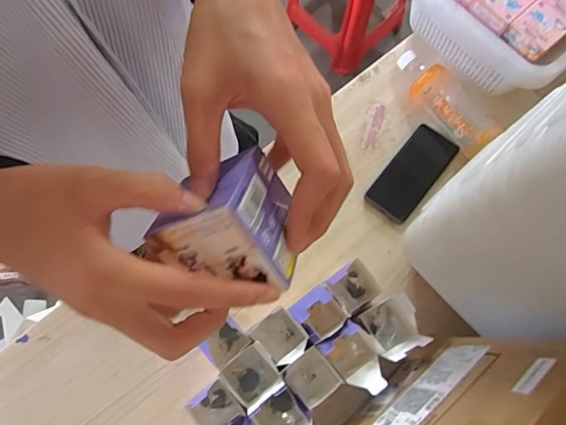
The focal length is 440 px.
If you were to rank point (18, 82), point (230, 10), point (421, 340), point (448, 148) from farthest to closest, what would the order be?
point (448, 148), point (421, 340), point (18, 82), point (230, 10)

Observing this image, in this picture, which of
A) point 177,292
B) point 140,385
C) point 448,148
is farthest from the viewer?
point 448,148

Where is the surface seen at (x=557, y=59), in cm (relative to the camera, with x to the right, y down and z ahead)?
(37.2, -20.9, 63.7)

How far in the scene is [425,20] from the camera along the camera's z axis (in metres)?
0.726

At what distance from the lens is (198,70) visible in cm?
22.9

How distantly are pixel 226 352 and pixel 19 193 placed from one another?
1.531 feet

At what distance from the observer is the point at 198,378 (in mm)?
616

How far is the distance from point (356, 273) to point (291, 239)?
42.4cm

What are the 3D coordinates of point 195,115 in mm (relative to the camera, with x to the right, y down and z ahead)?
(-47, -52, 230)

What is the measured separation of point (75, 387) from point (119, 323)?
1.671 ft

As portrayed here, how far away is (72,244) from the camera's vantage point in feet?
0.654

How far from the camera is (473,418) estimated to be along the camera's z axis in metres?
0.386

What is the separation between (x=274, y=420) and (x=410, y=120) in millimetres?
523

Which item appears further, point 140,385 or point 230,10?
point 140,385

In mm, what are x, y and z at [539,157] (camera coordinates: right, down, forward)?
(179, -39, 326)

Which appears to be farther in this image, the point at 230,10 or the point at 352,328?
the point at 352,328

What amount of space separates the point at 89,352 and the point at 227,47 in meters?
0.576

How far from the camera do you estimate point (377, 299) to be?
625 millimetres

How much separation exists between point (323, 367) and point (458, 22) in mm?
536

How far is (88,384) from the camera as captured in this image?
625 millimetres

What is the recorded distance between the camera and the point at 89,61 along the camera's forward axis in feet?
0.969

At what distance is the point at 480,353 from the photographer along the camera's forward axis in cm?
46.7

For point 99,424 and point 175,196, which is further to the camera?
point 99,424
